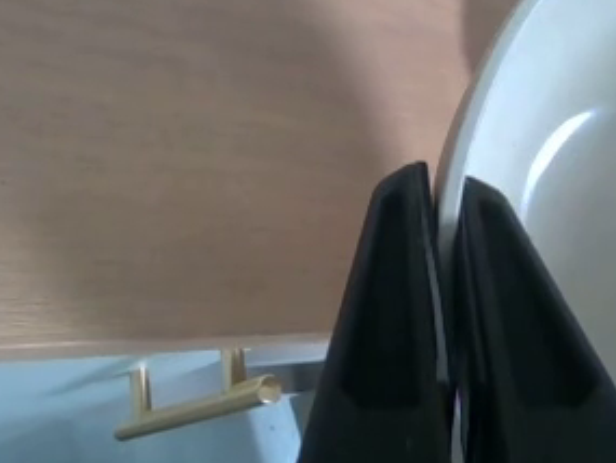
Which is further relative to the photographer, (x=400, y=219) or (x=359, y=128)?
(x=359, y=128)

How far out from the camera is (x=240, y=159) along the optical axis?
17.5 cm

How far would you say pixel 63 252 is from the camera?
139 millimetres

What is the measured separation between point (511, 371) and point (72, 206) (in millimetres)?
97

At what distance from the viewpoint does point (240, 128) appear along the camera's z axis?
0.584ft

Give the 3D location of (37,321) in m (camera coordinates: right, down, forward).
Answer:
(-0.048, 0.016, 0.132)

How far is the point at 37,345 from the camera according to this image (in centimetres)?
13.1

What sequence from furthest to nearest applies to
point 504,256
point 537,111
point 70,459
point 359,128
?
point 70,459 > point 359,128 > point 537,111 > point 504,256

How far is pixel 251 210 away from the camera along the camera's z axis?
0.561 ft

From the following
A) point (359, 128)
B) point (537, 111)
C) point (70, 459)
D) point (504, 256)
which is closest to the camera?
point (504, 256)

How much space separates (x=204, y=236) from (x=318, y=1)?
0.088m

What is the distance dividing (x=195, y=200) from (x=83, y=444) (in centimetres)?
77.1

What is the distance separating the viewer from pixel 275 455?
3.276 ft

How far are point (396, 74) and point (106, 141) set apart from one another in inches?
4.07

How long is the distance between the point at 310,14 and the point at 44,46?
0.080 meters

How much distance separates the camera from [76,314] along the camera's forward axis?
13.6 centimetres

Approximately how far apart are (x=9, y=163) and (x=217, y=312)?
0.050 m

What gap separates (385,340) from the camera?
0.083 meters

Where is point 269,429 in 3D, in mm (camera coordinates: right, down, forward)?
(-51, 278, 1000)

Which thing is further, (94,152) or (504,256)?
(94,152)

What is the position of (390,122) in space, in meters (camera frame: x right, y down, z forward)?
(0.026, -0.033, 0.215)

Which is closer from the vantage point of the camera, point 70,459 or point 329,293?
point 329,293

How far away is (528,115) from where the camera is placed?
5.53 inches
